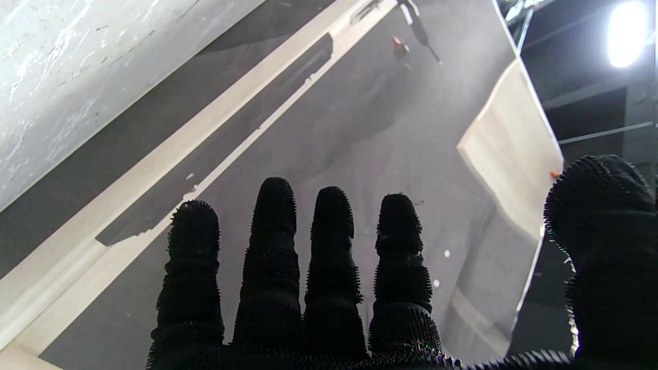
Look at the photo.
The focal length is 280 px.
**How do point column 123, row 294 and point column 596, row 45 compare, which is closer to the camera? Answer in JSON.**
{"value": "point column 123, row 294"}

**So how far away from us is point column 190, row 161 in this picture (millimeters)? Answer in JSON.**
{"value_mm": 473}

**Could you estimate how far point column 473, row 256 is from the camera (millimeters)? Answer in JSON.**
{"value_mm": 846}

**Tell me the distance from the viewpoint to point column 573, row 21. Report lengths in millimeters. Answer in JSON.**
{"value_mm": 2819}

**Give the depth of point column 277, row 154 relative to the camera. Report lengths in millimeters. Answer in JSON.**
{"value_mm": 556}

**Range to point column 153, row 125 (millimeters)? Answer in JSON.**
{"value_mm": 445}

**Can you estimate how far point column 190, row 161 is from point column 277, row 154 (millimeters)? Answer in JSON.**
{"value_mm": 158}

